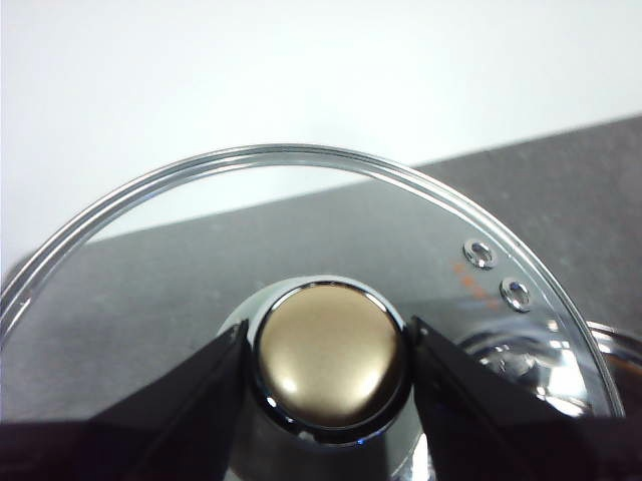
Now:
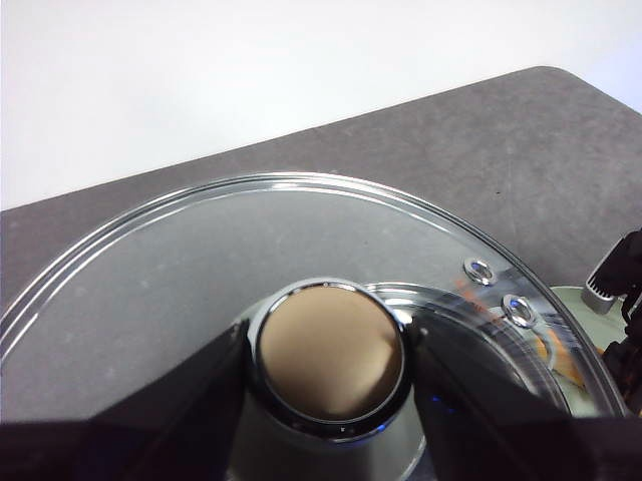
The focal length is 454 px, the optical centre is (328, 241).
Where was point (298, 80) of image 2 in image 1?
[474, 103]
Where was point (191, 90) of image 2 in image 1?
[369, 114]
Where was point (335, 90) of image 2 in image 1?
[513, 113]
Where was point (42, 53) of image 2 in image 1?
[252, 83]
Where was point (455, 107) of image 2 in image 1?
out of view
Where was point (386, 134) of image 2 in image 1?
[568, 159]
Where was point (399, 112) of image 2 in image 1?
[585, 136]
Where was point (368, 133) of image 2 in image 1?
[547, 157]
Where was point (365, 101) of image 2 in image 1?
[546, 124]
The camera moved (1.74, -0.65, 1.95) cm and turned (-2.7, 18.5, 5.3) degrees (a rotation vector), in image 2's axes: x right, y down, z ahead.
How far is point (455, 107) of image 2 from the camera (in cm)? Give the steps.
Same point in image 1: out of view, so can't triangulate
Depth ≈ 89.4 cm
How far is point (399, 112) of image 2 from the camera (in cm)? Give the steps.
Same point in image 1: (585, 136)
Lens distortion: small
Corrected for the turn = (585, 136) rotated by (2.7, -18.5, -5.3) degrees = (408, 111)
Shift in x = 408 - 399 = 9 px, too small to triangulate
Depth ≈ 88.5 cm
